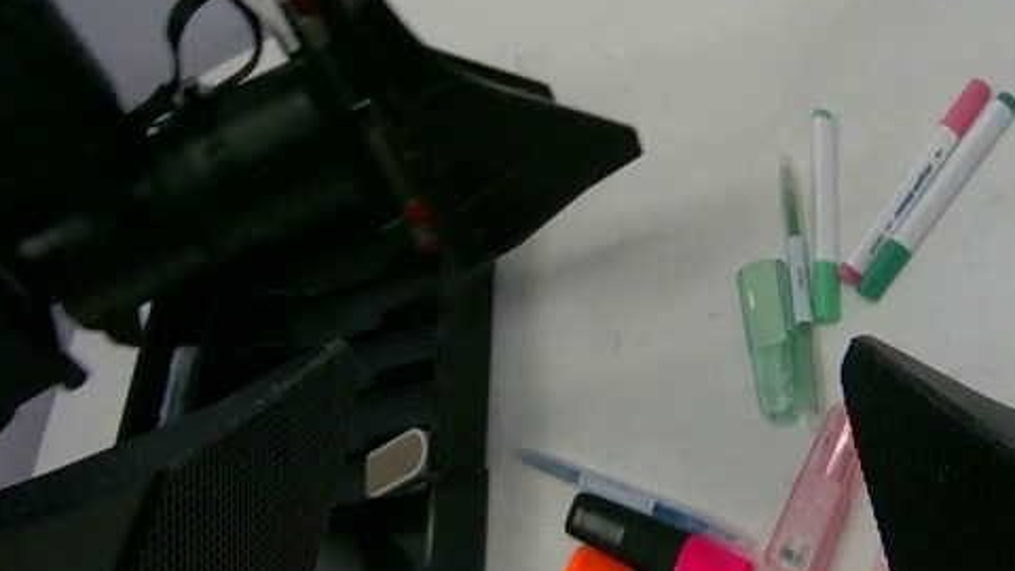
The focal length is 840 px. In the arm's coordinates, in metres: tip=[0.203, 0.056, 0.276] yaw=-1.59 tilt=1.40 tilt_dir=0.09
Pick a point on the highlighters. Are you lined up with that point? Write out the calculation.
Highlighters: pixel (658, 546)
Where the gripper would land, going straight down: (948, 536)
Offset right in the picture ≈ -0.130 m
Offset up in the picture ≈ 0.005 m
Picture right, in the arm's axes = (cos(yaw), sin(yaw)) = (cos(-1.59), sin(-1.59)) = (-0.019, -1.000)
Picture up, in the arm's axes = (-sin(yaw), cos(yaw)) = (1.000, -0.019)
Move = offset right × picture right + offset up × picture up = -0.130 × (-0.019, -1.000) + 0.005 × (1.000, -0.019) = (0.007, 0.130) m
Goal = tip + move = (0.203, 0.056) + (0.007, 0.130) = (0.210, 0.186) m
Length of the move = √(0.007² + 0.130²) = 0.130 m
Lined up (within 0.02 m)? 0.130 ≥ 0.02, so no
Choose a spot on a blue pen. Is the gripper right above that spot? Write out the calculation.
Blue pen: pixel (622, 493)
Where the gripper would land, going straight down: (948, 536)
Offset right in the picture ≈ -0.155 m
Offset up in the picture ≈ 0.033 m
Picture right, in the arm's axes = (cos(yaw), sin(yaw)) = (cos(-1.59), sin(-1.59)) = (-0.019, -1.000)
Picture up, in the arm's axes = (-sin(yaw), cos(yaw)) = (1.000, -0.019)
Move = offset right × picture right + offset up × picture up = -0.155 × (-0.019, -1.000) + 0.033 × (1.000, -0.019) = (0.036, 0.154) m
Goal = tip + move = (0.203, 0.056) + (0.036, 0.154) = (0.239, 0.210) m
Length of the move = √(0.036² + 0.154²) = 0.158 m
Lined up (within 0.02 m)? 0.158 ≥ 0.02, so no
